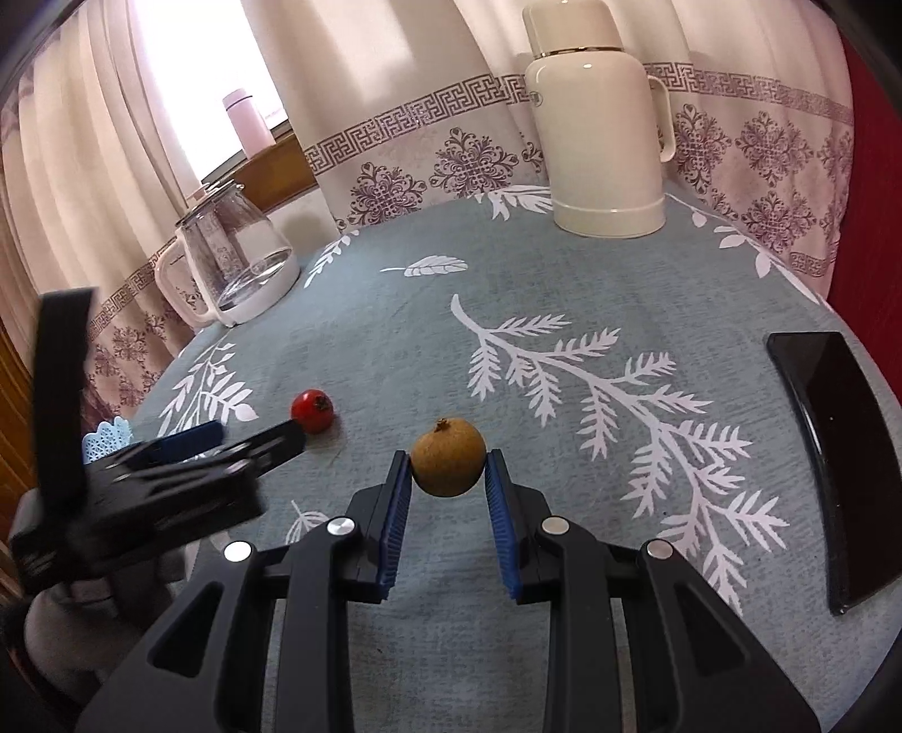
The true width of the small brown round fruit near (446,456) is 28 mm.
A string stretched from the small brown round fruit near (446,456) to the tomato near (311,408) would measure 132 mm.
